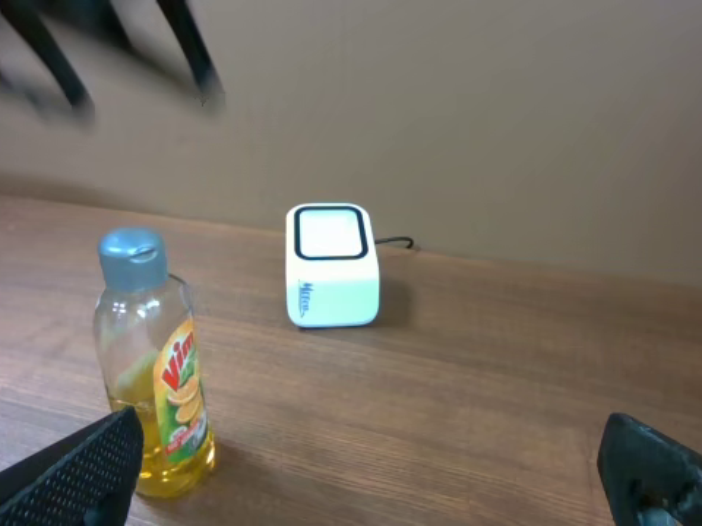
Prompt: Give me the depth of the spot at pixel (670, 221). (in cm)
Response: About 52.5 cm.

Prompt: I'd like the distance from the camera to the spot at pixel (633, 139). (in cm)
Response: About 50.1 cm.

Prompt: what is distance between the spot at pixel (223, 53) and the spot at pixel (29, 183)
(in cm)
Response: About 43.6 cm.

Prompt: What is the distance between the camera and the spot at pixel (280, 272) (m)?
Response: About 0.569 m.

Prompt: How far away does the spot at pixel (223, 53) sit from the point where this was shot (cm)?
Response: About 60.1 cm.

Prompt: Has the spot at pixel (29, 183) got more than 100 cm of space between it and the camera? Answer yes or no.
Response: No.

